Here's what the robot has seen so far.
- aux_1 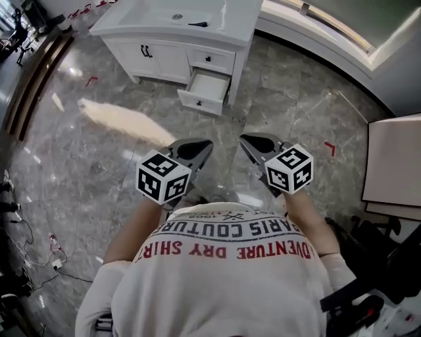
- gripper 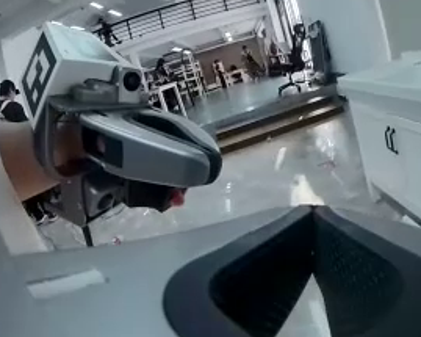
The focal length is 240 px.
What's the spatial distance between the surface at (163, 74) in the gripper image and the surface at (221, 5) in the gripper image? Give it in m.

1.70 m.

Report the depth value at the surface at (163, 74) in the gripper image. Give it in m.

4.50 m.

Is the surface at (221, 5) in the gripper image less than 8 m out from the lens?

Yes.

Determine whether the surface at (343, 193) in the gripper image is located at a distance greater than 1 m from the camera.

Yes.

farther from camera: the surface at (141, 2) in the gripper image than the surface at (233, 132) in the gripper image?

Yes.

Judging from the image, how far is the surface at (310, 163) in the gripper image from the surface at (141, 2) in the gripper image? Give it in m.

4.46 m.

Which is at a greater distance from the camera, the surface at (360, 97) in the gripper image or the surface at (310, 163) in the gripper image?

The surface at (310, 163) in the gripper image.

